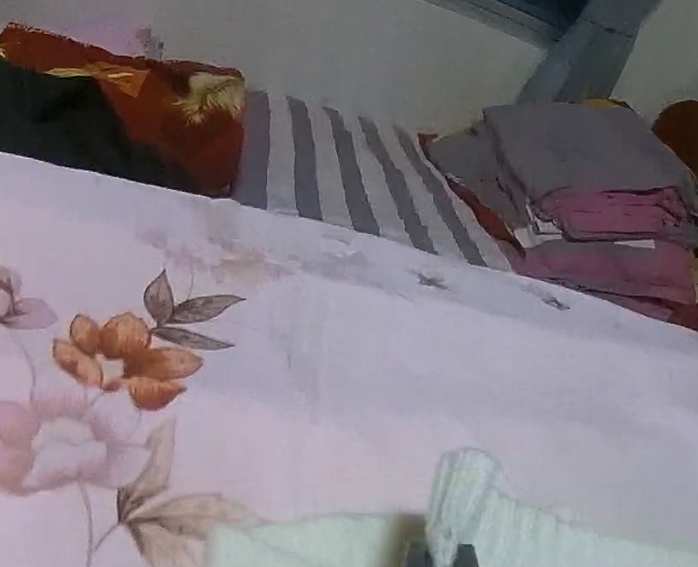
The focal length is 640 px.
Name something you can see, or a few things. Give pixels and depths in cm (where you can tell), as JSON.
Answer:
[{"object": "striped sheet", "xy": [338, 168], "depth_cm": 138.3}, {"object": "red pillow", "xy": [134, 83], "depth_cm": 112.0}, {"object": "cream knitted garment", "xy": [586, 535]}, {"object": "pink floral bedsheet", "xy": [372, 374], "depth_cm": 28.7}]

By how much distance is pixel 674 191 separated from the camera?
1347 mm

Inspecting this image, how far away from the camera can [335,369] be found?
280 mm

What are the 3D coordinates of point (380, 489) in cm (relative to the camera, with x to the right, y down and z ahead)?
(1.1, 7.7, 22.8)

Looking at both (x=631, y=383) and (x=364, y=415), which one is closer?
(x=364, y=415)

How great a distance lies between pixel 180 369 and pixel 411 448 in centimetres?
10.0

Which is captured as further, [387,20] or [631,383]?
[387,20]

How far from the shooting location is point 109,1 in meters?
1.542

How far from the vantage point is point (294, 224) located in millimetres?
394

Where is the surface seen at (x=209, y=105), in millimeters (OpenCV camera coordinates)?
(-254, -325, 1094)

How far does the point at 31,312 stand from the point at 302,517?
141 mm

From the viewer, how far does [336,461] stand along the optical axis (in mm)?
233

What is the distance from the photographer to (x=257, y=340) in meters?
0.278

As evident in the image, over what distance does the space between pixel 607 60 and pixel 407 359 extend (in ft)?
5.936

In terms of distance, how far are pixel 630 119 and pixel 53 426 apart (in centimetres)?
173.5

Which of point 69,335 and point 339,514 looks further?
point 69,335

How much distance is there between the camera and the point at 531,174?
4.732 ft

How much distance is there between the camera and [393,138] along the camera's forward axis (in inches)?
67.68
